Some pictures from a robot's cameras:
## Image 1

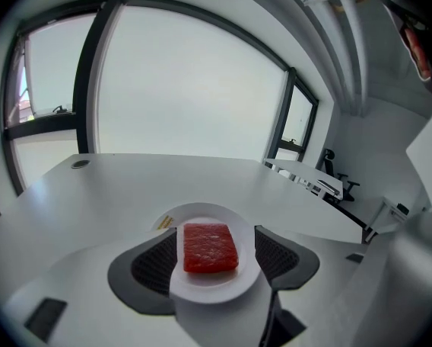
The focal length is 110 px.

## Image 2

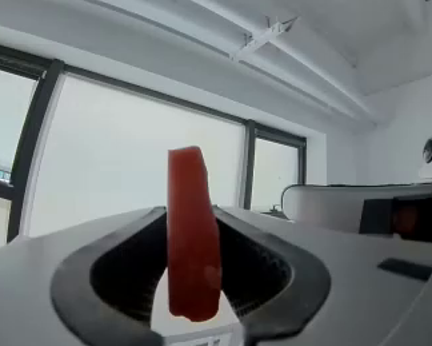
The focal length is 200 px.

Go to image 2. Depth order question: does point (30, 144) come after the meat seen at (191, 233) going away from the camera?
yes

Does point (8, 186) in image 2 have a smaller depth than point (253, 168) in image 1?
no

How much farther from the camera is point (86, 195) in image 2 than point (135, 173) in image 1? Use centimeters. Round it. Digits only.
91

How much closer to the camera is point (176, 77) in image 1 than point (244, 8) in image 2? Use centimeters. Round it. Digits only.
18

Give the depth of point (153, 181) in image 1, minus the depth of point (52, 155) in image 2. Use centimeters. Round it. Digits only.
-77

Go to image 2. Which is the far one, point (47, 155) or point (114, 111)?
point (114, 111)

